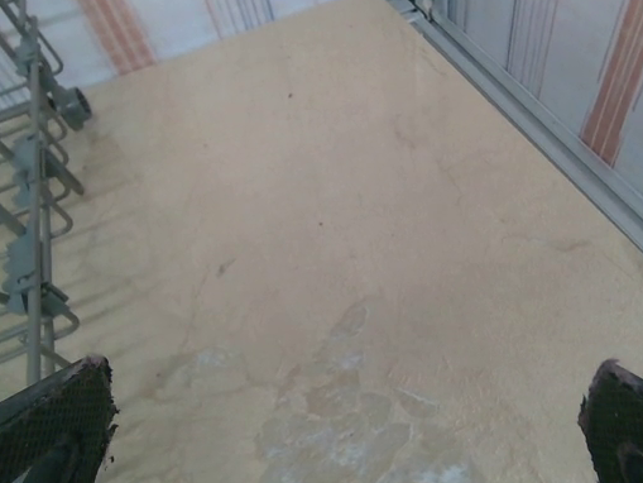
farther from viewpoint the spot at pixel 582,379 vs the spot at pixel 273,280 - The spot at pixel 273,280.
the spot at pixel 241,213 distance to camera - 33.0 cm.
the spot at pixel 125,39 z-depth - 45.3 cm.
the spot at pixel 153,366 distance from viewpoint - 27.6 cm.
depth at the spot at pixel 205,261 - 31.2 cm.
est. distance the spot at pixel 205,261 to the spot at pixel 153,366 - 6.9 cm.
